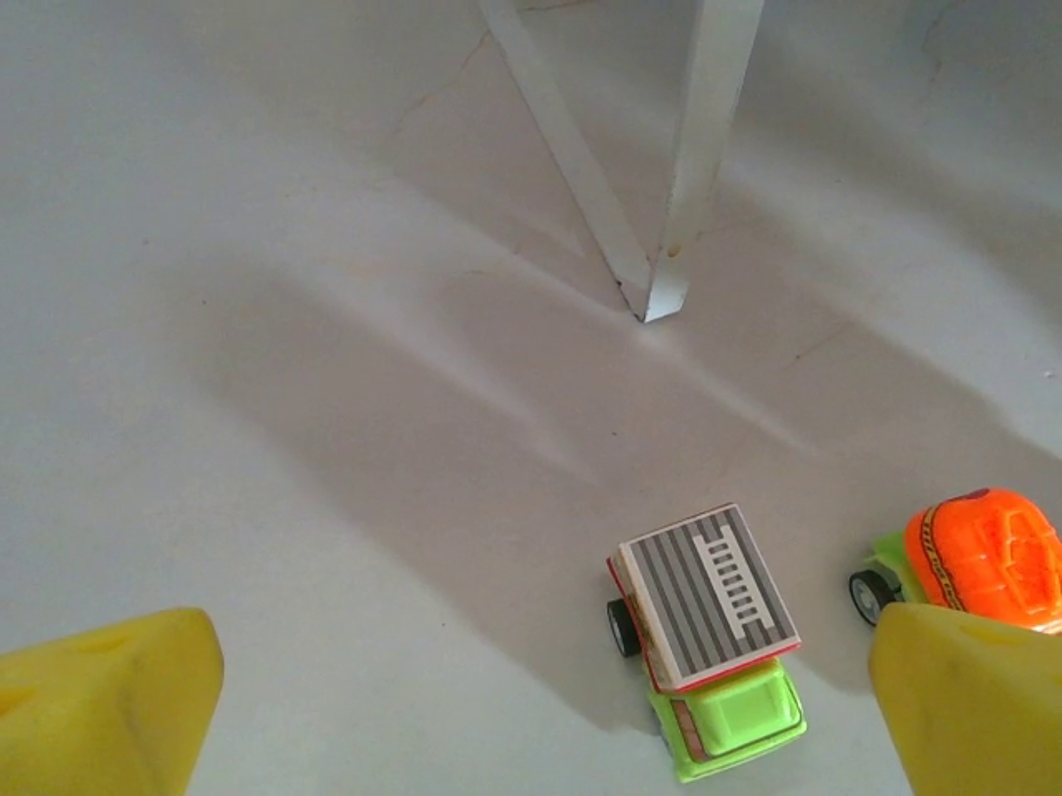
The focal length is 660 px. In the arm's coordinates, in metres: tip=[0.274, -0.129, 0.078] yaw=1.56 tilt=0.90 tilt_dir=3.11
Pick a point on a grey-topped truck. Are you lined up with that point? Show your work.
Grey-topped truck: at (712, 637)
Where the gripper would land if lowered straight down: (540, 667)
Error right in the image ~ 0.032 m
Error up in the image ~ 0.002 m
Image right, in the arm's axes = (cos(yaw), sin(yaw)) = (cos(1.56), sin(1.56)) = (0.011, 1.000)
Image up, in the arm's axes = (-sin(yaw), cos(yaw)) = (-1.000, 0.011)
Move = error right * image right + error up * image up = 0.032 * (0.011, 1.000) + 0.002 * (-1.000, 0.011) = (-0.002, 0.032) m
Target = tip + move = (0.274, -0.129) + (-0.002, 0.032) = (0.272, -0.097) m
Length of the move = sqrt((-0.002)**2 + 0.032**2) = 0.032 m
Lined up (within 0.02 m)? 0.032 >= 0.02, so no
